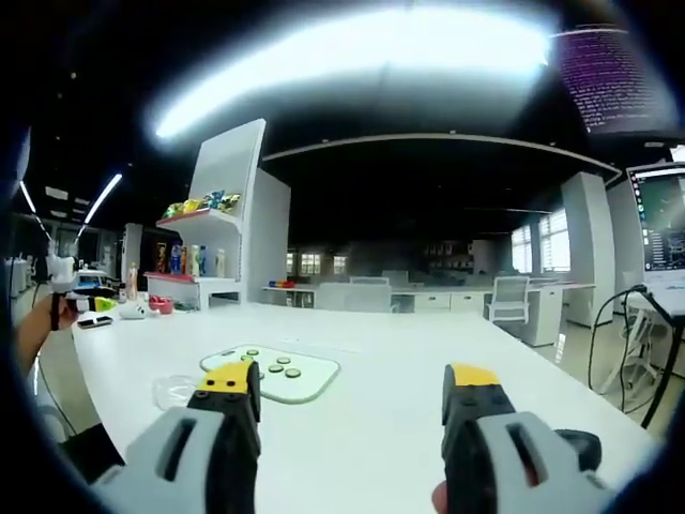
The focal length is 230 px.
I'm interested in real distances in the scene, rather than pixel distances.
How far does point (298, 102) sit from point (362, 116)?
0.83 metres

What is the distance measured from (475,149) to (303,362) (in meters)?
3.66

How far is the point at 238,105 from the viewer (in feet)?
6.65

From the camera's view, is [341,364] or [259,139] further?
[259,139]

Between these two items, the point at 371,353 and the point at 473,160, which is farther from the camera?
the point at 473,160

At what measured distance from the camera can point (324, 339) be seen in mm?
672

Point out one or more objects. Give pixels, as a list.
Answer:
- faint glassy ring (174, 389)

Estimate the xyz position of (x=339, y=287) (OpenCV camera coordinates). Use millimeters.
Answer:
(-87, 177, 1327)

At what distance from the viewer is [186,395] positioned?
0.794 feet

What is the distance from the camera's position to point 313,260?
14.269 ft

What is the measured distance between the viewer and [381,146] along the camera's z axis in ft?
10.36

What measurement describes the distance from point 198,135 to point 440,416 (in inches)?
149.09

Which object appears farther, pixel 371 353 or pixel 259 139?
pixel 259 139

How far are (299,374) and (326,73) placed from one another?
2610 millimetres

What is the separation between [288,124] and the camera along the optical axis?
2.60m

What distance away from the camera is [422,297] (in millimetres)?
2410

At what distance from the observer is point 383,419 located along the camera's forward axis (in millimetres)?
265

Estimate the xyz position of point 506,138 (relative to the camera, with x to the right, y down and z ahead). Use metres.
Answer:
(2.041, -1.596, 2.207)
